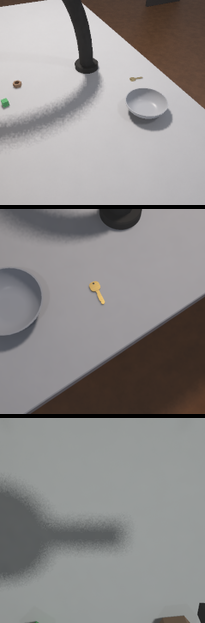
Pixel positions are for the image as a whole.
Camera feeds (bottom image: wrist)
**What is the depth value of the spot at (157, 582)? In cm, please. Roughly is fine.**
Estimated at 19 cm.

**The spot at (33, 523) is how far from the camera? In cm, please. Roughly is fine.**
Roughly 17 cm.

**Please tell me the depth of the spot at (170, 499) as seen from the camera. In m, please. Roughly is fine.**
That's 0.16 m.

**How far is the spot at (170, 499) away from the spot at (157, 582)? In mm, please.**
Best guess: 59 mm.

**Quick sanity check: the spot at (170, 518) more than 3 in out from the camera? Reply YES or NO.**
YES

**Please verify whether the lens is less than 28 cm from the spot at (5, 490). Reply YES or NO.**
YES

